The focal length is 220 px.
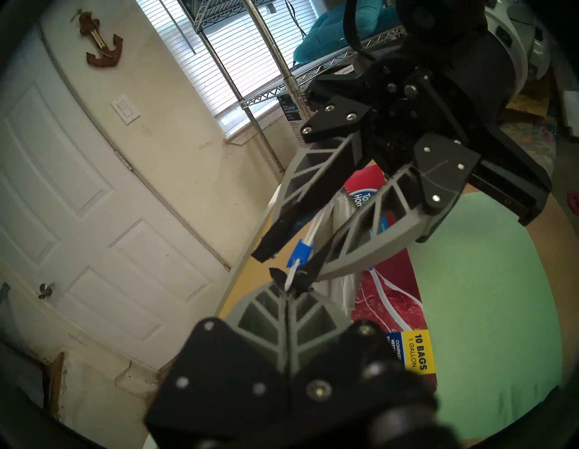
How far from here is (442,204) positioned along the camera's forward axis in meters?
0.087

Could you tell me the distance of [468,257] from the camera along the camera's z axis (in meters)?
0.211

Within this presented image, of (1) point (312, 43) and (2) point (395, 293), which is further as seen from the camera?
(1) point (312, 43)

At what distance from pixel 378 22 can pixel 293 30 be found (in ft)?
1.748

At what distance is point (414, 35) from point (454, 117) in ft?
0.140

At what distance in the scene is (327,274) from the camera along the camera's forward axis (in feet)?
0.318

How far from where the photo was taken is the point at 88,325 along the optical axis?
945 millimetres

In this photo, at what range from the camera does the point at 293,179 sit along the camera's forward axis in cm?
12.3

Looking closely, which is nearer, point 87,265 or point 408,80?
point 408,80

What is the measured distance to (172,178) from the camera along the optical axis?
37.42 inches

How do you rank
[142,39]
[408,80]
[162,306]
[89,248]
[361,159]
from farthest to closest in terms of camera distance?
[162,306] > [89,248] > [142,39] > [361,159] > [408,80]

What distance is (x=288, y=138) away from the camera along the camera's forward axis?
3.767ft

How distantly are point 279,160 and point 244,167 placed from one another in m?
0.195

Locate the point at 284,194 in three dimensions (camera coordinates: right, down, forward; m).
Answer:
(-0.002, -0.016, 0.121)

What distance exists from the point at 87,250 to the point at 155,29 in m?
1.005

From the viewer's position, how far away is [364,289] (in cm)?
24.5

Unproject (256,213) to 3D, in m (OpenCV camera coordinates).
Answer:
(-0.175, -0.056, 1.199)

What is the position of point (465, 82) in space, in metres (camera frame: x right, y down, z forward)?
(0.079, -0.063, 0.080)

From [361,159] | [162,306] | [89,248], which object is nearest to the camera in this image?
[361,159]

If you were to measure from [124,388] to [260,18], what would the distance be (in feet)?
6.057

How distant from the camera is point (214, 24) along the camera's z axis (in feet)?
2.620

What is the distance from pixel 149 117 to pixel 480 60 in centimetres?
106.1
